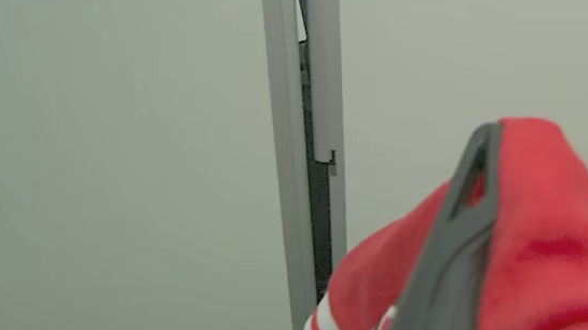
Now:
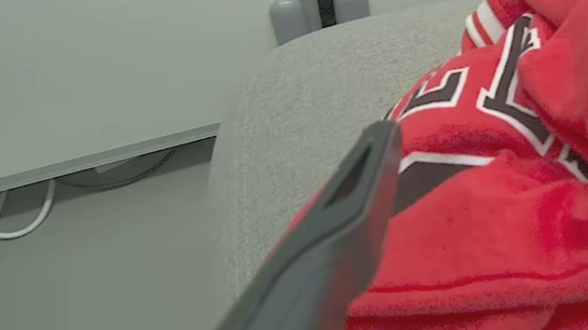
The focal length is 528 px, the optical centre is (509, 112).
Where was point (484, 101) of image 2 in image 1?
out of view
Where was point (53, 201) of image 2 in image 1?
out of view
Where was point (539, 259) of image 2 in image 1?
out of view
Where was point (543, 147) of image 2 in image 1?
out of view
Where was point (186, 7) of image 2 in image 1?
out of view
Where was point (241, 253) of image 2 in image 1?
out of view
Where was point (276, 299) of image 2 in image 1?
on the gripper
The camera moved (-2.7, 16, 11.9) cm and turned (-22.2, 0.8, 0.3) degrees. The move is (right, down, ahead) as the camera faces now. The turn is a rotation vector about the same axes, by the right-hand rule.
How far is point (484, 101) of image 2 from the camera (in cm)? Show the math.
Same point in image 1: out of view, so can't triangulate
Depth ≈ 16.2 cm
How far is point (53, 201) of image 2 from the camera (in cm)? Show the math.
Same point in image 1: out of view, so can't triangulate
Depth ≈ 68.5 cm
